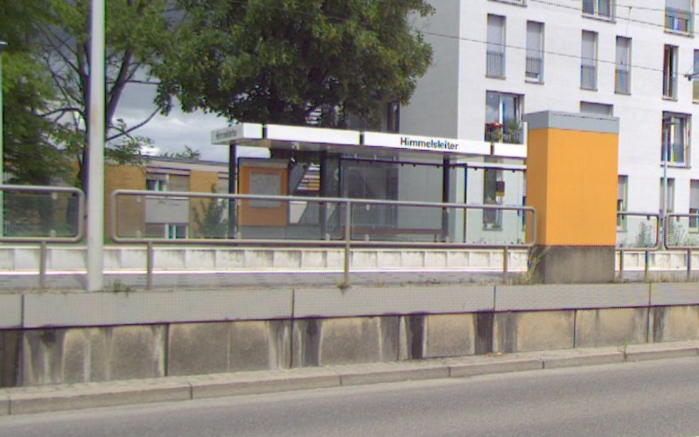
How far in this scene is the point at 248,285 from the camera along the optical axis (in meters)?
9.20

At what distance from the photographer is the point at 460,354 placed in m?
9.60

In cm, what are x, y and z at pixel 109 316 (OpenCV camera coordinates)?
(-210, 85, 832)

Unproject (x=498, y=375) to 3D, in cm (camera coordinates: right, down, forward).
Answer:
(153, 155, 892)

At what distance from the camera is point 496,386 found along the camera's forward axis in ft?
27.7

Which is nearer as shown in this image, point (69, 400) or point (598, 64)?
point (69, 400)

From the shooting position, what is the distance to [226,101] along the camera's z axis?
24.0 m

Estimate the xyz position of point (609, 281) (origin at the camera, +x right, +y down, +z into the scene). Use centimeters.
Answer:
(324, 75, 1067)

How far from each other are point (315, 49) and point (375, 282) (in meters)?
15.3

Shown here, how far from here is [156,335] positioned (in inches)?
338

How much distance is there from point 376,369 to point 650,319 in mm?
4232

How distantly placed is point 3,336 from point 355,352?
3256 mm

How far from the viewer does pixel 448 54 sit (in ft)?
117

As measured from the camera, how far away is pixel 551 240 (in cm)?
1041

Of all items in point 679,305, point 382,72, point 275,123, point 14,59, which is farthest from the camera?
point 14,59

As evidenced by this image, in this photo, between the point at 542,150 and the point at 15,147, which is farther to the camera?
the point at 15,147

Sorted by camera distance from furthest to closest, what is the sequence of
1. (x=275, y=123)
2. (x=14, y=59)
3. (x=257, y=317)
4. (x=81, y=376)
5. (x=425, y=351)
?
(x=14, y=59) → (x=275, y=123) → (x=425, y=351) → (x=257, y=317) → (x=81, y=376)

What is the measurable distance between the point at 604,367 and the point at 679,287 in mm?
2428

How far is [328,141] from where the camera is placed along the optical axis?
20.8 m

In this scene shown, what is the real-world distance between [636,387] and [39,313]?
5.50 meters

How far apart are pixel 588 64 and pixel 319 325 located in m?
32.0

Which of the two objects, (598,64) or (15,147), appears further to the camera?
(598,64)

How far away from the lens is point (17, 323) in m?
8.00
